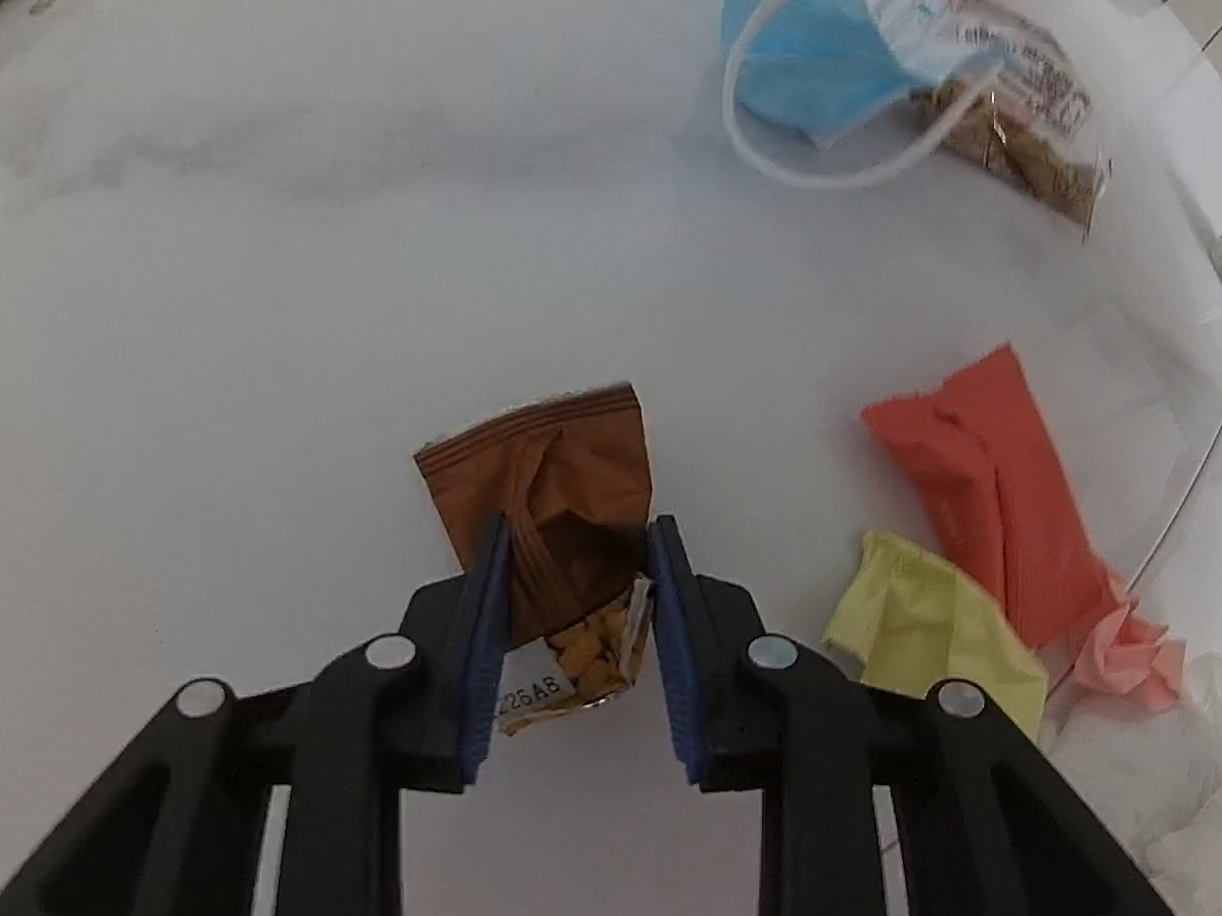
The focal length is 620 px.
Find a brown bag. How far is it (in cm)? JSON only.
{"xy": [563, 468], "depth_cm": 11.9}
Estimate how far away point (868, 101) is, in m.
0.141
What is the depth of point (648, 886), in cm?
10.9
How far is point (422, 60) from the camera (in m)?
0.179
